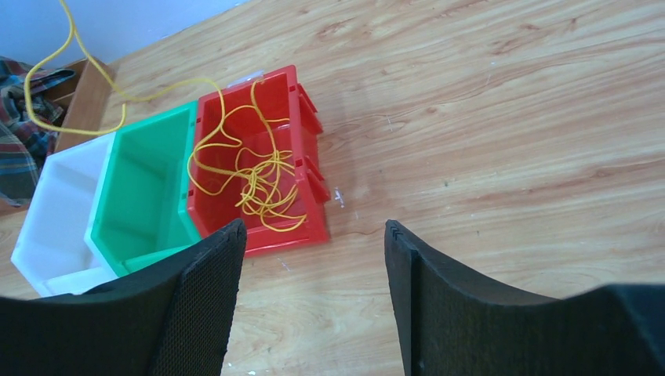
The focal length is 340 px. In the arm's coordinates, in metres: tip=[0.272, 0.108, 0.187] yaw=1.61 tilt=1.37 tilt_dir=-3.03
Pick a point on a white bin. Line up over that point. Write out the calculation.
White bin: at (54, 260)
Going straight down, the gripper lands at: (394, 297)
Gap right in the image ≈ -0.402 m
Gap up in the image ≈ 0.059 m
Image right, in the arm's axes = (cos(yaw), sin(yaw)) = (cos(1.61), sin(1.61)) = (-0.039, 0.999)
Image up, in the arm's axes = (-sin(yaw), cos(yaw)) = (-0.999, -0.039)
Move = gap right × image right + gap up × image up = -0.402 × (-0.039, 0.999) + 0.059 × (-0.999, -0.039) = (-0.043, -0.404) m
Goal = tip + move = (0.272, 0.108) + (-0.043, -0.404) = (0.229, -0.296) m
Length of the move = √((-0.043)² + (-0.404)²) = 0.406 m
Lined up to begin with (within 0.02 m)? 0.406 ≥ 0.02, so no
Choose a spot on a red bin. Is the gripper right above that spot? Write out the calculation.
Red bin: at (245, 125)
Going straight down, the gripper lands at: (394, 297)
Gap right in the image ≈ -0.155 m
Gap up in the image ≈ 0.205 m
Image right, in the arm's axes = (cos(yaw), sin(yaw)) = (cos(1.61), sin(1.61)) = (-0.039, 0.999)
Image up, in the arm's axes = (-sin(yaw), cos(yaw)) = (-0.999, -0.039)
Move = gap right × image right + gap up × image up = -0.155 × (-0.039, 0.999) + 0.205 × (-0.999, -0.039) = (-0.199, -0.163) m
Goal = tip + move = (0.272, 0.108) + (-0.199, -0.163) = (0.073, -0.055) m
Length of the move = √((-0.199)² + (-0.163)²) = 0.257 m
Lined up (within 0.02 m)? 0.257 ≥ 0.02, so no
